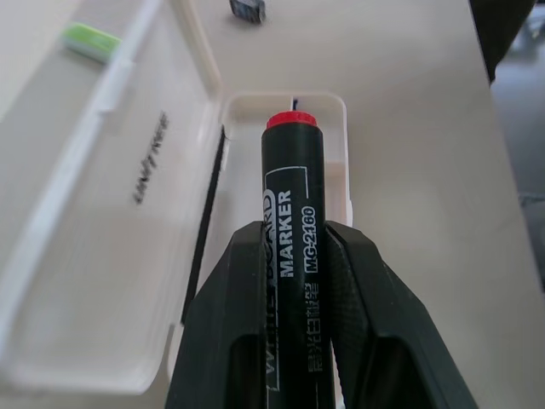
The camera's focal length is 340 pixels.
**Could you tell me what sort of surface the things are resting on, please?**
They are resting on a pale, plain tabletop.

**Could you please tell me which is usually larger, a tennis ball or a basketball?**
A basketball.

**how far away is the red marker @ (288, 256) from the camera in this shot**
about 3 inches

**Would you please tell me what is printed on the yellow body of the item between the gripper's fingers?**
The body is actually black rather than yellow, and its white print includes the word "MARKER" and "MG-2160".

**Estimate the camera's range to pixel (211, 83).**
about 10 inches

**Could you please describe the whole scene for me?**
A dark gripper is holding a black marker with a red end upright in the middle of the view. Behind it are a large white open container with a printed label and a smaller white tray. A green and white item and a small dark object are partly visible towards the top.

